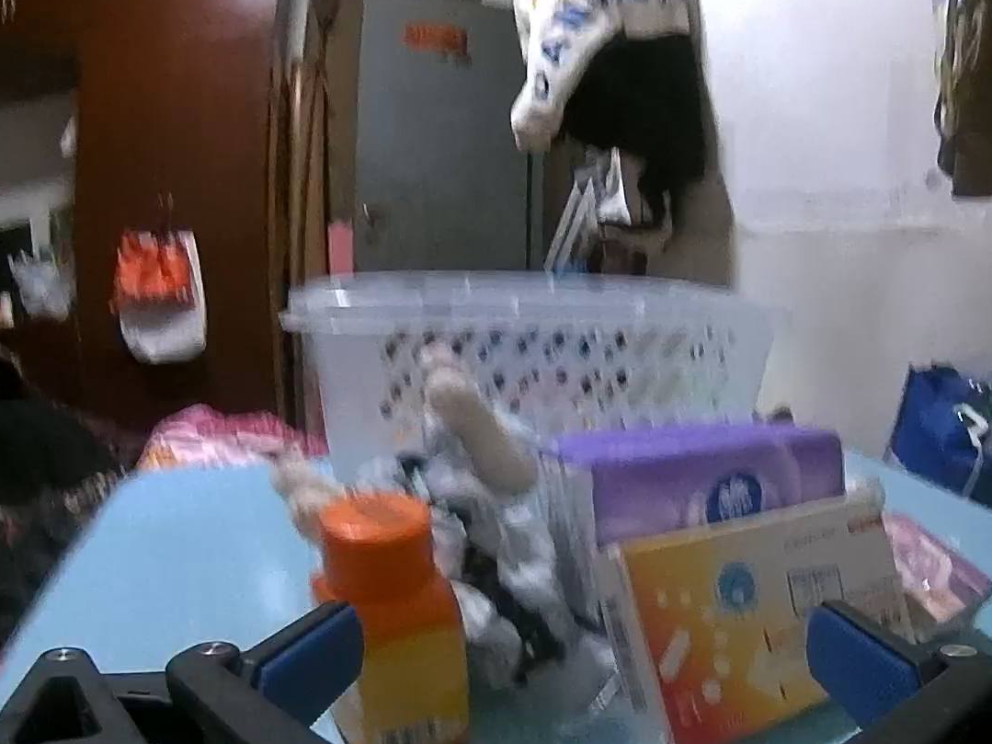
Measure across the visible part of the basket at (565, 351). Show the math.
True span ≈ 24.8 cm
Edges: (317, 378), (769, 315)
Span in pixels = sqrt((769 - 317)^2 + (378 - 315)^2) = 456 px
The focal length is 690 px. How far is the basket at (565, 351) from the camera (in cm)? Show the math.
Depth = focal length * true span / span in pixels = 690 * 24.8 / 456 = 37.5 cm
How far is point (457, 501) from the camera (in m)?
0.234
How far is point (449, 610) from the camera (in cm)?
19.6
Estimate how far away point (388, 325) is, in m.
0.313
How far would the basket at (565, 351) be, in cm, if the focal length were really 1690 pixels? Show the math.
Depth = focal length * true span / span in pixels = 1690 * 24.8 / 456 = 91.9 cm
